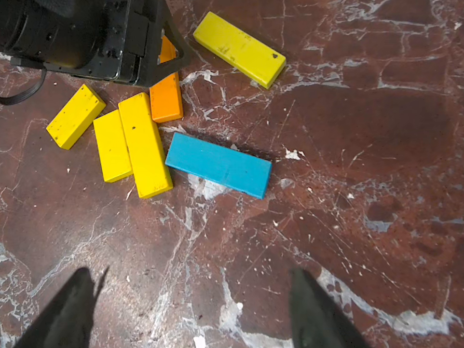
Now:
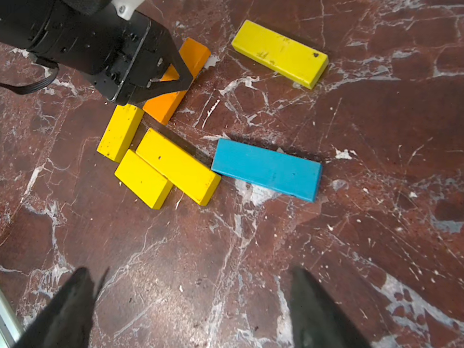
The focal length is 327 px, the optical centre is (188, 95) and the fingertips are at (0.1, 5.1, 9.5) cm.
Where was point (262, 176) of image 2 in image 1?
[215, 172]
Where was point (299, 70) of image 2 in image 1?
[257, 69]
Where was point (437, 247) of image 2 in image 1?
[367, 244]
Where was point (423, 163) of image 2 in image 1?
[362, 168]
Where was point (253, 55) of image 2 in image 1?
[215, 49]
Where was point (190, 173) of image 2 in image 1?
[149, 165]
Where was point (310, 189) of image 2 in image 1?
[260, 187]
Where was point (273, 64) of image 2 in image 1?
[233, 60]
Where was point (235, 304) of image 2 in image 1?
[181, 294]
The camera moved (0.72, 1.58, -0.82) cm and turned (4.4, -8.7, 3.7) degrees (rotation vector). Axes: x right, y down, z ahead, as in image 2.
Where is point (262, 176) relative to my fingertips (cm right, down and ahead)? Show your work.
Same point in image 1: (215, 172)
Lens distortion: small
Without the rotation = (215, 172) rotated by (-4.4, 8.7, -3.7) degrees = (273, 198)
Shift in y = 198 - 176 = 22 px
Pixels from centre = 198 - 95 = 103 px
Depth = (focal length * move down - pixels from centre * move ahead) / shift = (327 * 1.58 - 103 * (-0.82)) / 22 = (516.66 - (-84.46)) / 22 = 601.12 / 22 = 27.3 cm
Right of the camera ~ 6.2 cm
Down from the camera ~ 6.4 cm
From the fingertips = (right, down, depth) - fingertips = (6.2, 6.4, 27.3) - (0.1, 5.1, 9.5) = (6.1, 1.3, 17.8) cm
Between the fingers? no
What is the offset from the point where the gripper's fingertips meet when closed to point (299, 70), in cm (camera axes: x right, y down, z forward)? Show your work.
Same point in image 1: (257, 69)
Lens distortion: small
Without the rotation = (257, 69) rotated by (-4.4, 8.7, -3.7) degrees = (310, 87)
Shift in y = 87 - 70 = 17 px
Pixels from centre = 87 - 95 = -8 px
Depth = (focal length * move down - pixels from centre * move ahead) / shift = (327 * 1.58 - (-8) * (-0.82)) / 17 = (516.66 - 6.56) / 17 = 510.1 / 17 = 30.0 cm
Right of the camera ~ 10.2 cm
Down from the camera ~ -2.1 cm
From the fingertips = (right, down, depth) - fingertips = (10.2, -2.1, 30.0) - (0.1, 5.1, 9.5) = (10.1, -7.2, 20.5) cm
Between the fingers? no
